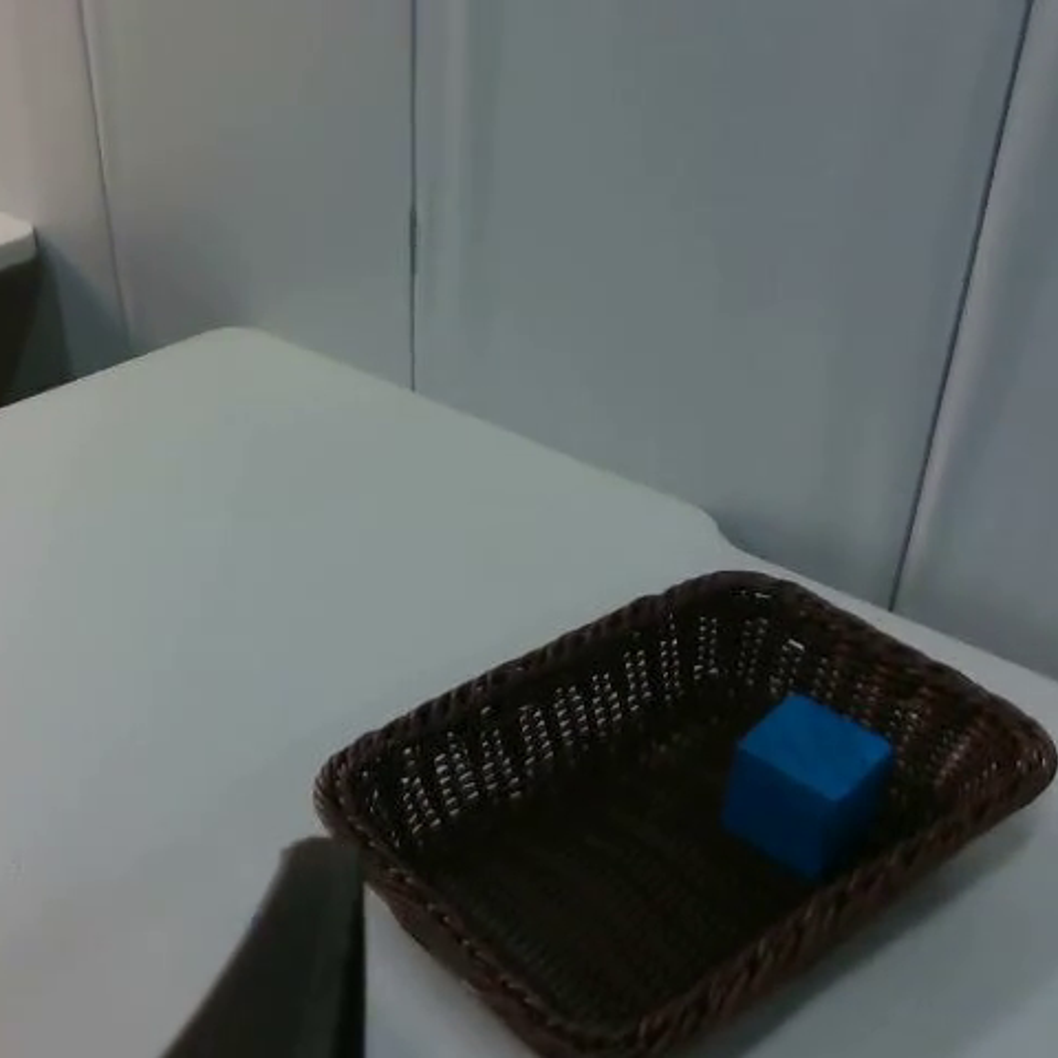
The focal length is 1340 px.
width of the small blue cube in scene	6.9 centimetres
the small blue cube range from camera	58.2 centimetres
depth reading for the brown wicker basket	62.5 centimetres
